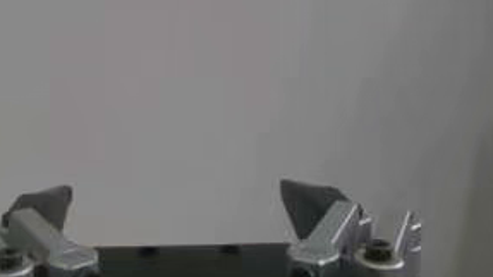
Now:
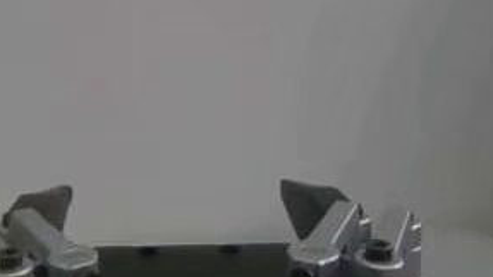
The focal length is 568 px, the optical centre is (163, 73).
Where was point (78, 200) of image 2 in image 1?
hidden
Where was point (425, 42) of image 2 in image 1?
[387, 102]
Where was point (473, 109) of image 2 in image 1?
[428, 174]
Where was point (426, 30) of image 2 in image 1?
[389, 91]
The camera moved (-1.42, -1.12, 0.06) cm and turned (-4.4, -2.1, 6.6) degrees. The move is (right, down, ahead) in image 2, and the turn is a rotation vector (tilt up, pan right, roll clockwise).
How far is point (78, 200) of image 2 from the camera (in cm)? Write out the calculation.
In image 1: hidden, so can't triangulate
Estimated depth ~ 55.5 cm
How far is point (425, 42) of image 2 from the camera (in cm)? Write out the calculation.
In image 1: (387, 102)
Lens distortion: small
Without the rotation = (387, 102) rotated by (4.4, 2.1, -6.6) degrees = (411, 31)
Parallax in x = 411 - 425 = -14 px
Pixels from centre = 411 - 163 = 248 px
Depth = (focal length * move right - pixels from centre * move ahead) / parallax = (568 * (-1.42) - 248 * 0.06) / (-14) = (-806.56 - 14.88) / (-14) = -821.44 / (-14) = 58.7 cm
